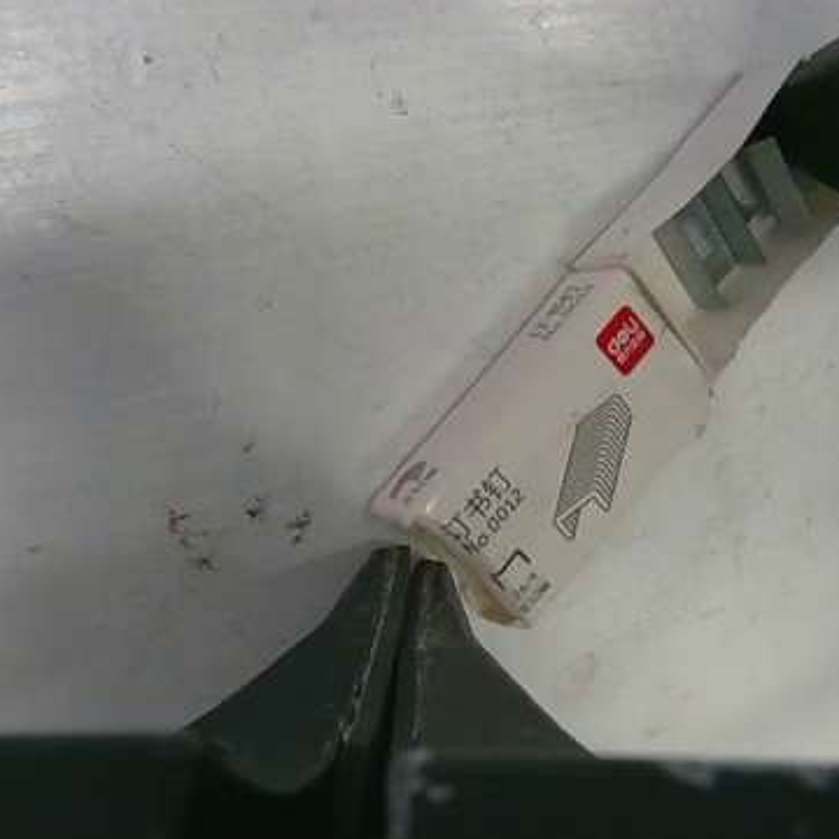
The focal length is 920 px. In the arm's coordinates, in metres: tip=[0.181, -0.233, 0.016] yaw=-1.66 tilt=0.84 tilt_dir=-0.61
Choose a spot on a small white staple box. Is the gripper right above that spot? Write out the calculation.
Small white staple box: at (567, 427)
Spot straight below the gripper: (398, 570)
Error right in the picture ≈ 0.022 m
Error up in the picture ≈ 0.025 m
Picture right, in the arm's axes = (cos(yaw), sin(yaw)) = (cos(-1.66), sin(-1.66)) = (-0.089, -0.996)
Picture up, in the arm's axes = (-sin(yaw), cos(yaw)) = (0.996, -0.089)
Move = error right × picture right + error up × picture up = 0.022 × (-0.089, -0.996) + 0.025 × (0.996, -0.089) = (0.023, -0.024) m
Goal = tip + move = (0.181, -0.233) + (0.023, -0.024) = (0.204, -0.257) m
Distance to move = √(0.023² + (-0.024)²) = 0.033 m
Lined up (within 0.02 m)? 0.033 ≥ 0.02, so no
